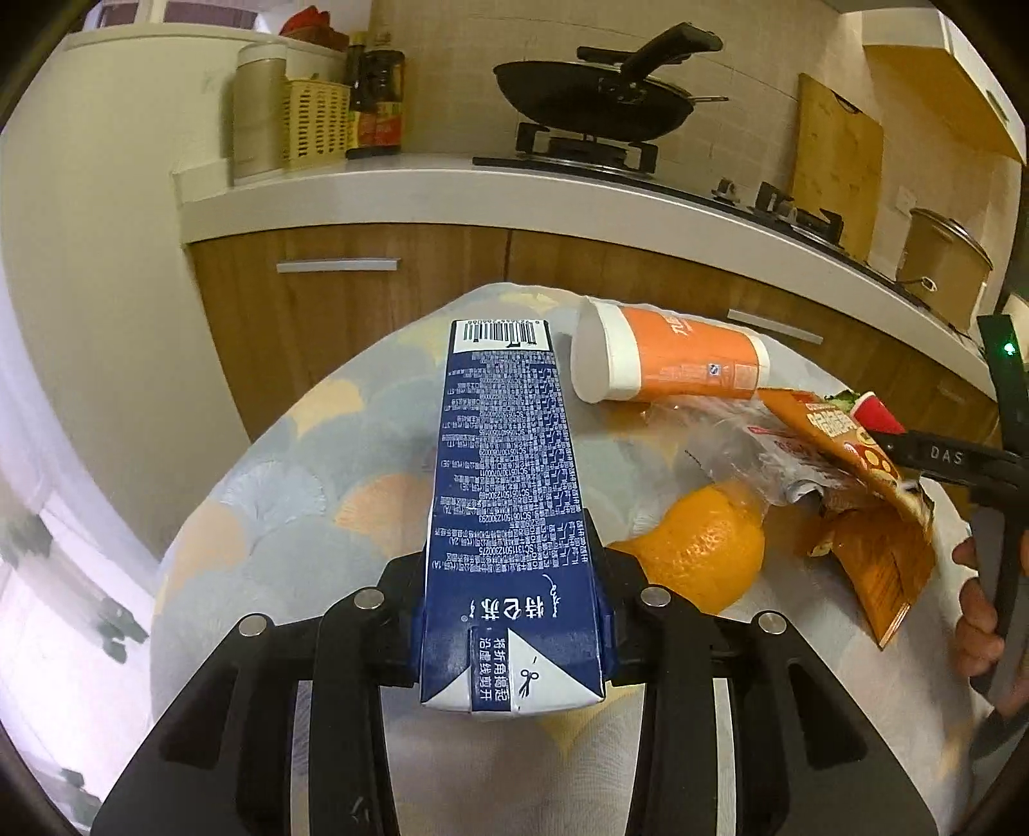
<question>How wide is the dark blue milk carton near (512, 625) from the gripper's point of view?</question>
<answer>0.036 m</answer>
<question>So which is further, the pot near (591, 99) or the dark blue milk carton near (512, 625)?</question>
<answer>the pot</answer>
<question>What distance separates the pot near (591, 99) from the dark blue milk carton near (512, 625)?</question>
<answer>0.553 m</answer>
